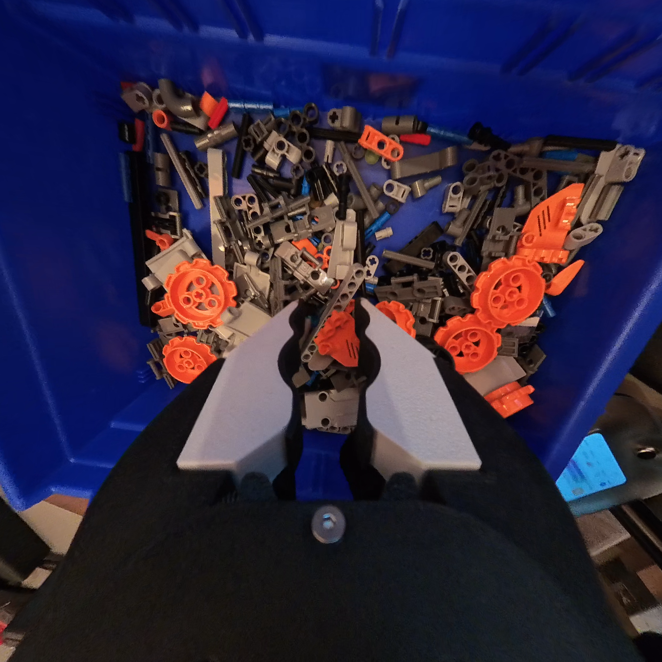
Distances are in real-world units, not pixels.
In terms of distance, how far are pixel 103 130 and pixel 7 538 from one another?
1.135 ft

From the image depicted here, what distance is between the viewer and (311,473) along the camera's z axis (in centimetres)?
16.3

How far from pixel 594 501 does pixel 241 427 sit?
0.297 meters

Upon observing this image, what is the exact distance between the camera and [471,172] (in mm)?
143

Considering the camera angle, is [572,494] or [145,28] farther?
[572,494]

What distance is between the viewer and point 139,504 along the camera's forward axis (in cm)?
5.6

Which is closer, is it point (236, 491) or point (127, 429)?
point (236, 491)

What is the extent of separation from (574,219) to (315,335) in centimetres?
15.4

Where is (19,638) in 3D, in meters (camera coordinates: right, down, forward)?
(-0.249, 0.245, 0.221)

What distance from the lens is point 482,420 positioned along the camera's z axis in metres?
0.072

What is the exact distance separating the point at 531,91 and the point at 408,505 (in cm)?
14.9

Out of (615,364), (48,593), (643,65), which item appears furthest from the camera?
(48,593)

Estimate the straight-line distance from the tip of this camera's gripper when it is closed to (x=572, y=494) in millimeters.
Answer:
244

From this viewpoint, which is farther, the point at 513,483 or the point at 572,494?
the point at 572,494

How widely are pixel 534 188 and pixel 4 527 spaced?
47.4cm

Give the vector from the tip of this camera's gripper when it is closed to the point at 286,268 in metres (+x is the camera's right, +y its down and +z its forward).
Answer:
(-0.028, -0.023, 0.018)

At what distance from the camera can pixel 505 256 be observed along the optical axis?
15.7 cm

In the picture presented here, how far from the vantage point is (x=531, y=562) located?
0.153 feet

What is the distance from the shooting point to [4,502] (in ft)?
0.805

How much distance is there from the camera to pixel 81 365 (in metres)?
0.151

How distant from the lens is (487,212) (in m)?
0.156

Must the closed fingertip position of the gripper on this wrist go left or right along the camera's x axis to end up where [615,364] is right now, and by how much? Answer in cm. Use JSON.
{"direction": "right", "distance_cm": 14.3}

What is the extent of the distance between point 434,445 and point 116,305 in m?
0.186

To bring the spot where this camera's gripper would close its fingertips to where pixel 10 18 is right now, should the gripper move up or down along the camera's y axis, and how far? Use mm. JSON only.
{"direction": "up", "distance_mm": 97}

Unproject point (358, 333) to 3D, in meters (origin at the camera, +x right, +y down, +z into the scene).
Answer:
(0.012, 0.001, 0.125)

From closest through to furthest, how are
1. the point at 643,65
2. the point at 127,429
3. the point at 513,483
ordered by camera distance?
the point at 513,483 → the point at 643,65 → the point at 127,429

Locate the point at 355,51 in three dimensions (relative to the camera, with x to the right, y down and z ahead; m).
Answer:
(0.009, -0.098, 0.098)
